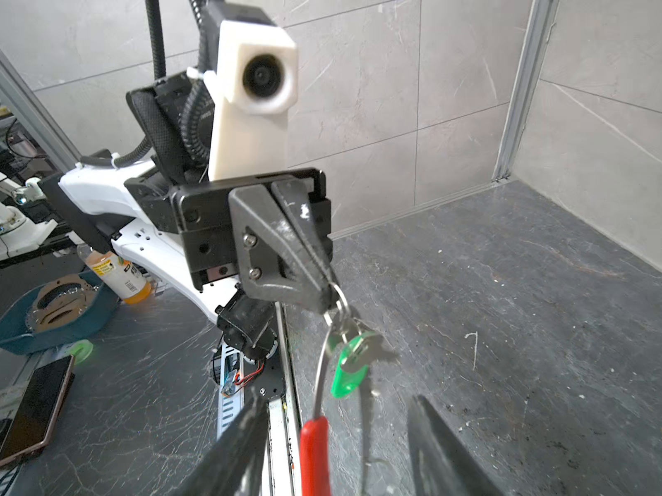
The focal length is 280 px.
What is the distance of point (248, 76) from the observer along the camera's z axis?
0.133 m

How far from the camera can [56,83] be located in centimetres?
49.2

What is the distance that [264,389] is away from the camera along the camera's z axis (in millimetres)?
487

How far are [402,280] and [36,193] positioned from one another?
1177 mm

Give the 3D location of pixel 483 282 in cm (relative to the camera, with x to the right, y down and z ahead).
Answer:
(31.4, 6.6, 56.3)

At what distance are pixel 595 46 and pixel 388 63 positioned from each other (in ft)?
1.336

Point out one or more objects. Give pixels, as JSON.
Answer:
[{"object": "keyring", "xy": [345, 310]}, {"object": "green key", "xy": [352, 365]}, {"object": "red sleeve", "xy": [315, 450]}]

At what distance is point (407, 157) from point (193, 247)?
2.262 ft

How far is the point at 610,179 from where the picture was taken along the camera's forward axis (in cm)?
57.4

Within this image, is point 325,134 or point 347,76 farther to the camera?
point 325,134

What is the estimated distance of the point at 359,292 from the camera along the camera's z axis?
23.77 inches

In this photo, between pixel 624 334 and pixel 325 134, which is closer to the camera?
pixel 624 334

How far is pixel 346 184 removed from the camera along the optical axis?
29.55 inches

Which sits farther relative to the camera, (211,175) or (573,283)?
(573,283)

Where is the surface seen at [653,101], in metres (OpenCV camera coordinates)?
(0.570, -0.242, 0.479)

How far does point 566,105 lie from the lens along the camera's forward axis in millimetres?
624

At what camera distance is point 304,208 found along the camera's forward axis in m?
0.158

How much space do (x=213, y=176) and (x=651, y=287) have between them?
2.397 feet
